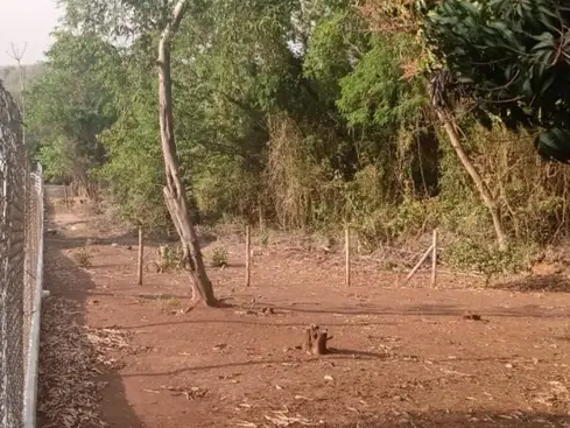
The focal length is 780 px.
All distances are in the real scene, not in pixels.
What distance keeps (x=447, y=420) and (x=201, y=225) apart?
18084 millimetres

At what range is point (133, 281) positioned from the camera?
494 inches

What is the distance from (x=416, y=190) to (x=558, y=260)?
5.72 metres

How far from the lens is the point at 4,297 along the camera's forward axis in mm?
2934

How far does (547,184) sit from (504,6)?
10995 mm

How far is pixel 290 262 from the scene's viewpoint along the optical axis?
16504 millimetres

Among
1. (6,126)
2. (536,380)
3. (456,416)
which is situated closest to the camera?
(6,126)

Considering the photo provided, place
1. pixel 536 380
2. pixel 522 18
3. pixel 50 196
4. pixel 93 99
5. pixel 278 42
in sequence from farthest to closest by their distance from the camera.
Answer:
pixel 50 196 → pixel 93 99 → pixel 278 42 → pixel 536 380 → pixel 522 18

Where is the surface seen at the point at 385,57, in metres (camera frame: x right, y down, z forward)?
(2.07, -3.23, 16.31)

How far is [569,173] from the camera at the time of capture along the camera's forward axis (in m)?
14.8

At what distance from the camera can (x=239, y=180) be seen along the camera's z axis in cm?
2227

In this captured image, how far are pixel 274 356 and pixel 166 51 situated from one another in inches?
164

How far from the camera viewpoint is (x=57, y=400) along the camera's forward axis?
582 cm

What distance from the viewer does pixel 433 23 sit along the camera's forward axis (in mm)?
5291

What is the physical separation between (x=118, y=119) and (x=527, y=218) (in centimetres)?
1479

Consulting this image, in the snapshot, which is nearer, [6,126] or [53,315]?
[6,126]

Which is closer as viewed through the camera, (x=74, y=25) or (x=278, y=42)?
(x=74, y=25)

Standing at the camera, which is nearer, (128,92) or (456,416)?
(456,416)

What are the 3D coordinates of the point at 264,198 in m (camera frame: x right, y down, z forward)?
(-0.60, -0.42, 22.00)

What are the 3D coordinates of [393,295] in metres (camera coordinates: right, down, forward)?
(1.58, 1.20, 11.51)

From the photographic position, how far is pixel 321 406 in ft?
19.1

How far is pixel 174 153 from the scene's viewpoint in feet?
32.4

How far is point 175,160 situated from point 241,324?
2416 mm
